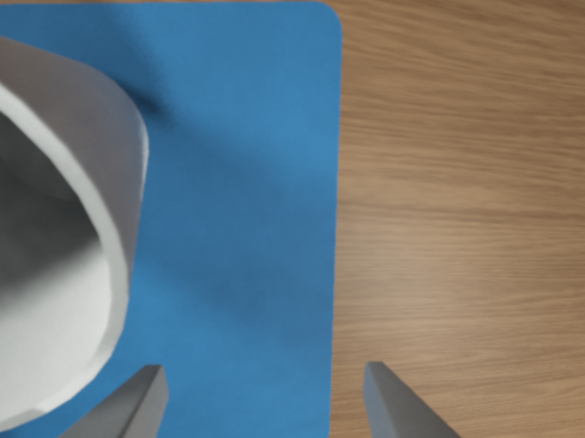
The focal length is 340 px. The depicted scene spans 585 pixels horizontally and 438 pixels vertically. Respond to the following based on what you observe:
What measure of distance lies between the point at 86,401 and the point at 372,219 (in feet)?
0.68

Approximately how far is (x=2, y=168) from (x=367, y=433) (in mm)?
309

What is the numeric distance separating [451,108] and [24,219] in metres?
0.20

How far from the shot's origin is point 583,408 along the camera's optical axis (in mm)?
340

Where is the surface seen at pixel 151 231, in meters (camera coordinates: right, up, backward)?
(-0.070, -0.007, -0.172)

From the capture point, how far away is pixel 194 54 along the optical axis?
0.473ft

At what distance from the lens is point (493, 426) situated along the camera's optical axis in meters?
0.32

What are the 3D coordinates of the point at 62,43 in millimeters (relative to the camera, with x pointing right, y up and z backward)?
(-87, 66, -134)

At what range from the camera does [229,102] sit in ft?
0.51

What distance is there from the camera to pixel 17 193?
14.1 centimetres

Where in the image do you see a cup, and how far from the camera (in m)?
(13, 227), 0.128 m

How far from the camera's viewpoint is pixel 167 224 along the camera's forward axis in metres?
0.17

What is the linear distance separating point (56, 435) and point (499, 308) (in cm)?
31.5

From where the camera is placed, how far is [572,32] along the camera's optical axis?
0.17 meters

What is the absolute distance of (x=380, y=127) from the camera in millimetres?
173
